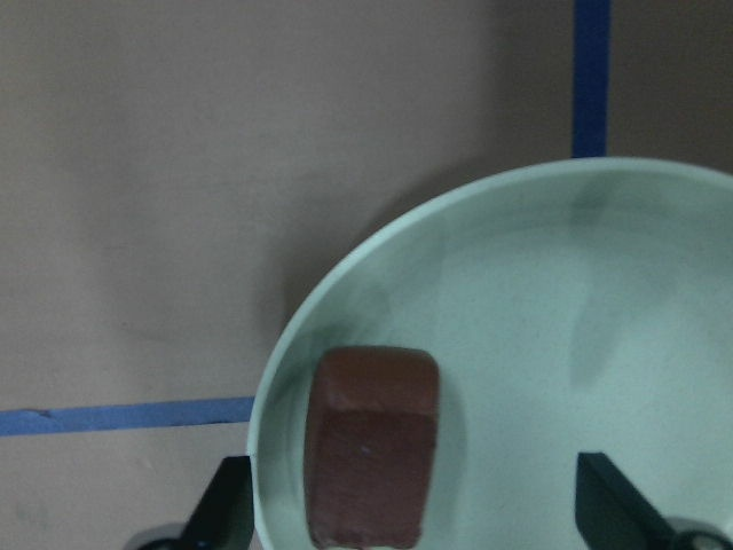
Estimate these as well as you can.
How far do the arm's fingertips sit from the pale green plate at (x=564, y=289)? Roughly is fine.
7 centimetres
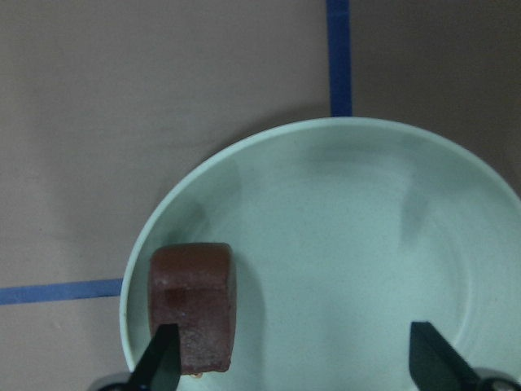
How far do the arm's fingertips sit from the pale green plate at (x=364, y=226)? Roughly is fine.
6 centimetres
